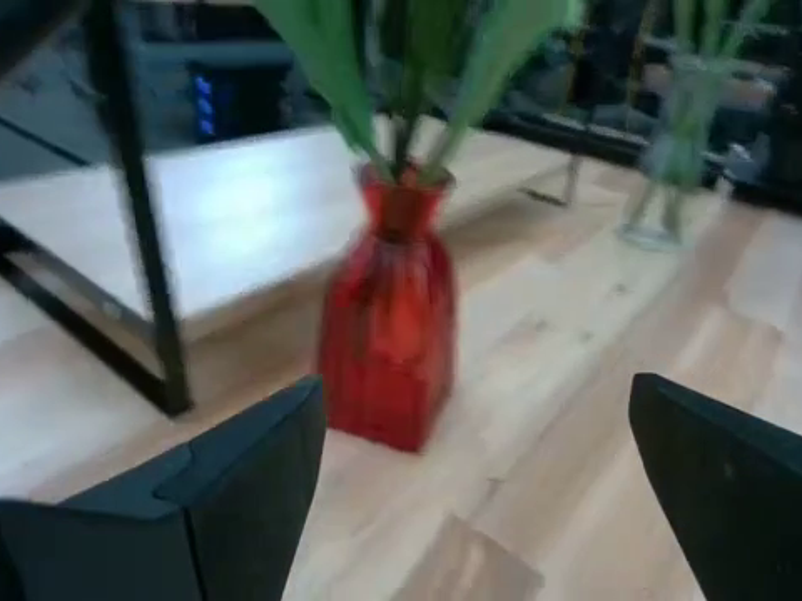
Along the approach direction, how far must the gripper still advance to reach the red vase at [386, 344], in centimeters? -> Around 9.4 cm.
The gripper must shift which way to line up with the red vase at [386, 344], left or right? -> Left.
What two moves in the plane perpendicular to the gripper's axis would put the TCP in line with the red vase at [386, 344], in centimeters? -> Left 2.8 cm, then down 3.0 cm.
